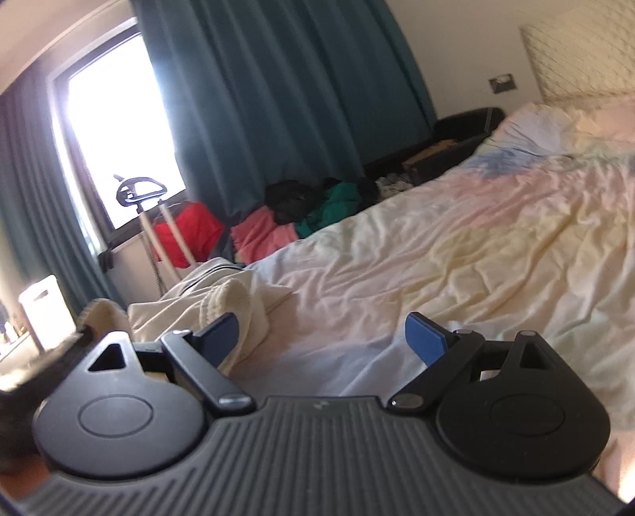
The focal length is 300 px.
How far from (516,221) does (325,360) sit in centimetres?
37.6

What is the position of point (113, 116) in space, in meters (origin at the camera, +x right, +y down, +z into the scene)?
(-1.396, -0.888, 1.444)

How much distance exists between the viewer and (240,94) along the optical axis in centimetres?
153.2

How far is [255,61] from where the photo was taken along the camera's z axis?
4.911 ft

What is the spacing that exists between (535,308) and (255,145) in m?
1.657

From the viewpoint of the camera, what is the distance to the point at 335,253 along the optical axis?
60.5 centimetres

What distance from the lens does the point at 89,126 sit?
141.2cm

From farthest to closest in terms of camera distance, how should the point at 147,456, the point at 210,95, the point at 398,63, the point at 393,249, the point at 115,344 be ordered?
1. the point at 398,63
2. the point at 210,95
3. the point at 393,249
4. the point at 115,344
5. the point at 147,456

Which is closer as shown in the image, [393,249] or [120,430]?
[120,430]

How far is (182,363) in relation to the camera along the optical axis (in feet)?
0.232

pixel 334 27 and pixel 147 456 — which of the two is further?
pixel 334 27

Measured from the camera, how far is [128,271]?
63.39 inches

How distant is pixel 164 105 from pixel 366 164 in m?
1.313

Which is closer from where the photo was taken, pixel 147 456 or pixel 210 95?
pixel 147 456

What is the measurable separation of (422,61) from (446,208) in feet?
5.457

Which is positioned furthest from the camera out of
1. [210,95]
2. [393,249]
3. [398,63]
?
[398,63]

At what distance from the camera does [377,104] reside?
1.765 metres

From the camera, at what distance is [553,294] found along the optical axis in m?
0.252

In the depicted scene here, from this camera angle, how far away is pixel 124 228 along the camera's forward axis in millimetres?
1616

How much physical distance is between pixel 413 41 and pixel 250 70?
1.117 m

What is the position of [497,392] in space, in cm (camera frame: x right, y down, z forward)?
(4.0, 3.3, 5.4)

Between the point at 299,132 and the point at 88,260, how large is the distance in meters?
1.566

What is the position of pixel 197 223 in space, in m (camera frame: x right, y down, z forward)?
(-0.608, -0.130, 1.331)
